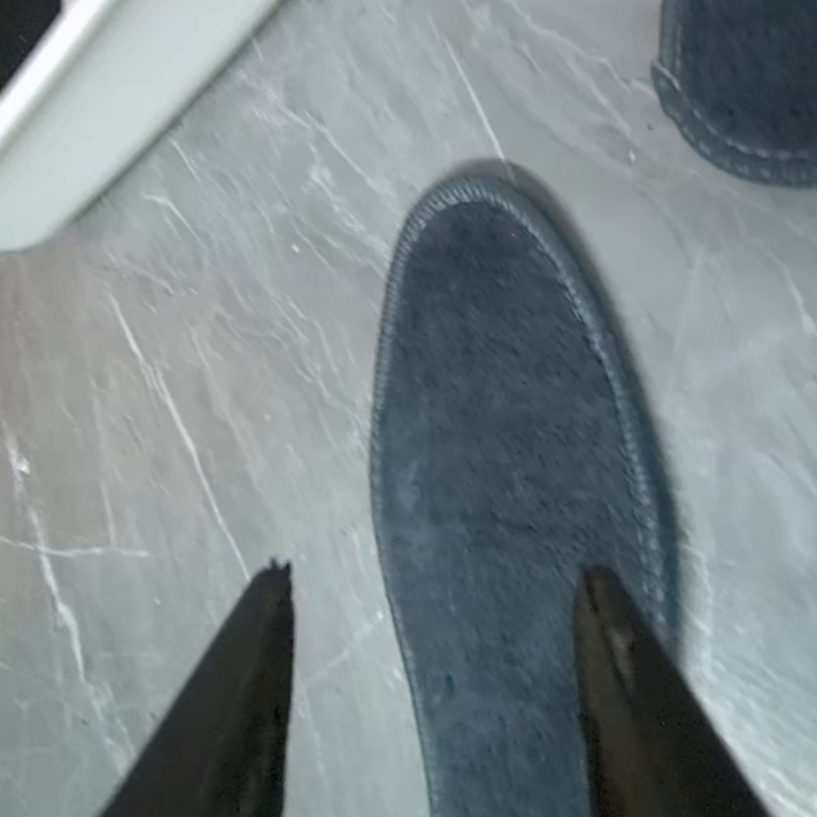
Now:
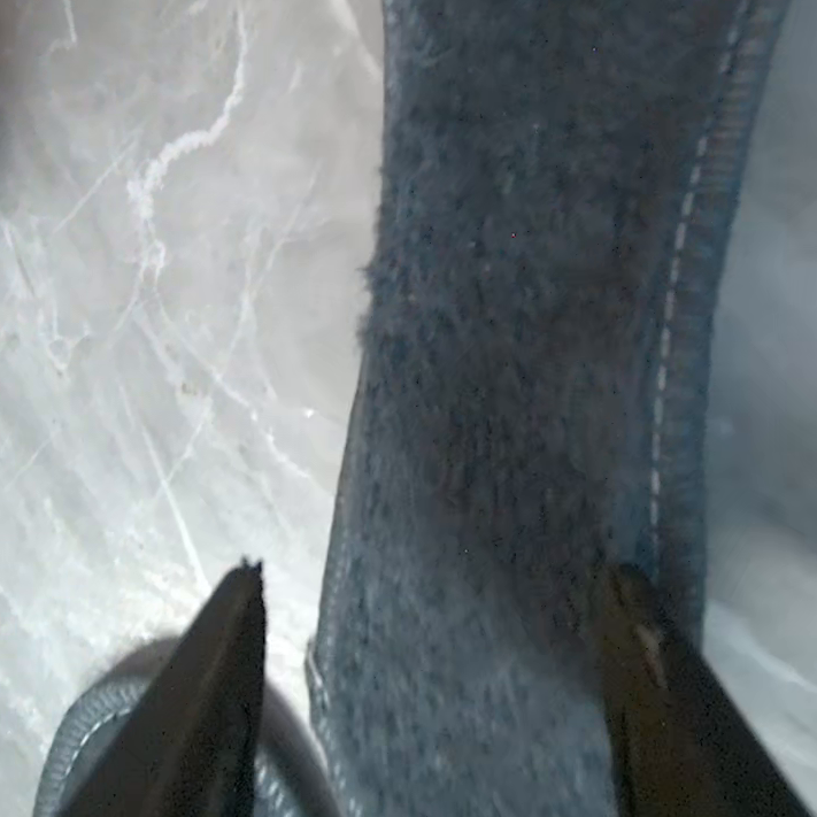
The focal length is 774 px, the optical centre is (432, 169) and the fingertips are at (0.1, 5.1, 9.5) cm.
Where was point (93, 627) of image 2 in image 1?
[416, 175]
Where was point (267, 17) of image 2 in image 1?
out of view
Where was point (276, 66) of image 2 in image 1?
out of view
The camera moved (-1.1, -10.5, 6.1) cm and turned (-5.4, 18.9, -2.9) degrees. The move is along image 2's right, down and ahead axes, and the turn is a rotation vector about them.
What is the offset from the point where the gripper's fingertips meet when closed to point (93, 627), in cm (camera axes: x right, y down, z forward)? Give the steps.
In image 1: (416, 175)
Lens distortion: small
Without the rotation = (416, 175) rotated by (5.4, -18.9, 2.9) degrees = (150, 92)
Shift in y = 92 - 627 = -535 px
Pixels from centre = 92 - 169 = -77 px
Depth = (focal length * move down - pixels from centre * move ahead) / shift = (774 * (-10.5) - (-77) * 6.1) / (-535) = (-8127 - (-469.7)) / (-535) = -7657.3 / (-535) = 14.3 cm
Right of the camera: about -6.3 cm
Down from the camera: about 7.9 cm
From the fingertips = (right, down, depth) - fingertips = (-6.3, 7.9, 14.3) - (0.1, 5.1, 9.5) = (-6.4, 2.8, 4.8) cm
Would the fingertips close on that exact spot? no
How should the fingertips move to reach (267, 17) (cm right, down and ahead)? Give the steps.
In image 1: out of view, so can't triangulate
Depth by eye: about 14.7 cm
Right of the camera: about -3.1 cm
Down from the camera: about -2.7 cm
From the fingertips = (right, down, depth) - fingertips = (-3.1, -2.7, 14.7) - (0.1, 5.1, 9.5) = (-3.2, -7.8, 5.2) cm
Would the fingertips close on that exact spot? no
